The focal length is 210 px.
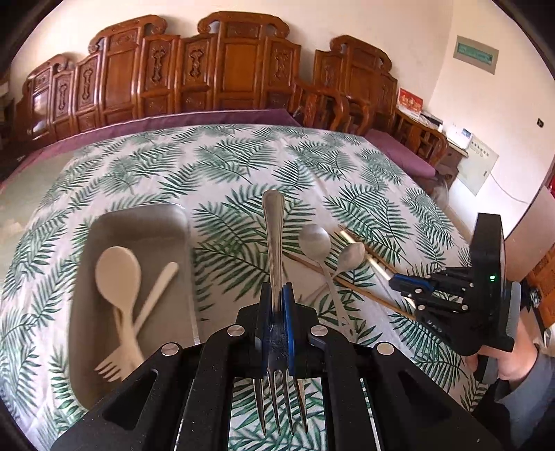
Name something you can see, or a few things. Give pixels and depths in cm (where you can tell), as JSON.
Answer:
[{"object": "grey rectangular tray", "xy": [139, 215], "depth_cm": 20.6}, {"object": "cream plastic fork", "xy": [114, 368]}, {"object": "leaf-print tablecloth", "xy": [243, 167], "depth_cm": 38.6}, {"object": "cream plastic spoon", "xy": [120, 274], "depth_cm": 17.1}, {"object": "silver metal fork", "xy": [274, 250]}]

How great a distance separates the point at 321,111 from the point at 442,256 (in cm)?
77.5

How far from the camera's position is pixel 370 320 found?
21.4 centimetres

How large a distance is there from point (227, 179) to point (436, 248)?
1.346 feet

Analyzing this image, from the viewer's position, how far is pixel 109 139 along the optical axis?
42.8 cm

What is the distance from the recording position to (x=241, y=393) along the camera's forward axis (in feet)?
0.48

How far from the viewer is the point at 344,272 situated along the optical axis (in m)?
0.26

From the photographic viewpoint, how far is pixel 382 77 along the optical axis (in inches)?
42.22

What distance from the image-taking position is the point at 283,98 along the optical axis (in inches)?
41.75

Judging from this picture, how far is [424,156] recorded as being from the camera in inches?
41.99

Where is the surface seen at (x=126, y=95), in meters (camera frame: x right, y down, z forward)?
(-0.838, -0.782, 0.769)

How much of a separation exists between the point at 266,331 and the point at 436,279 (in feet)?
0.75

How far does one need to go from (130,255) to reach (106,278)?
0.04 meters

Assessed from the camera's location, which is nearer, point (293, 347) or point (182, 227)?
point (293, 347)

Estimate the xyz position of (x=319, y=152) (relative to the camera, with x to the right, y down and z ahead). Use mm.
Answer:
(107, -210, 498)

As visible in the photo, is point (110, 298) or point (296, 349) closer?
point (296, 349)

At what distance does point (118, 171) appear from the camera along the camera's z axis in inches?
12.89

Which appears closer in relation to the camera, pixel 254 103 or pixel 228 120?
pixel 228 120
